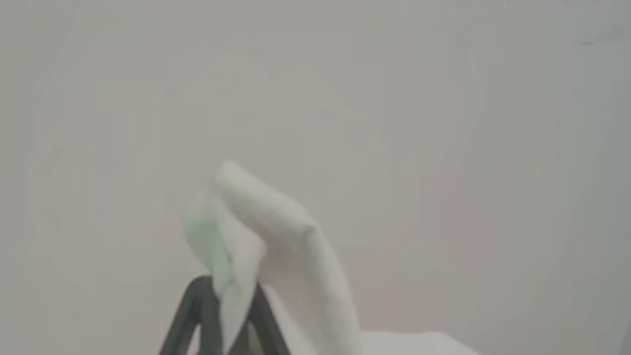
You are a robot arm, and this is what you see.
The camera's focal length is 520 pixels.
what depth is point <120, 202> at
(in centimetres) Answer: 36.9
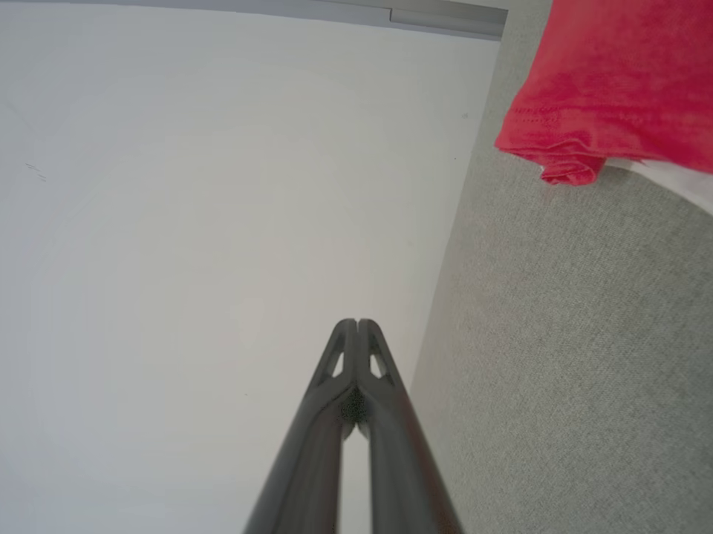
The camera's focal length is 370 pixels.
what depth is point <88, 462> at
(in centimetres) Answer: 81.9
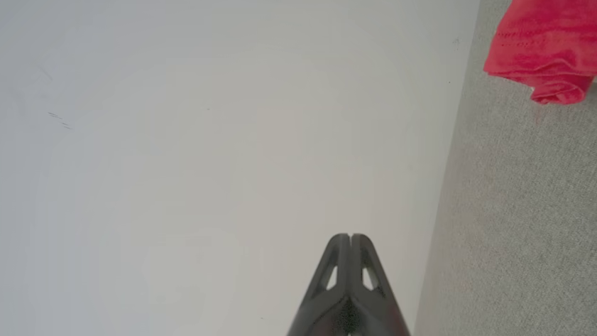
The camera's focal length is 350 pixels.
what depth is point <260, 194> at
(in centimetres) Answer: 68.7
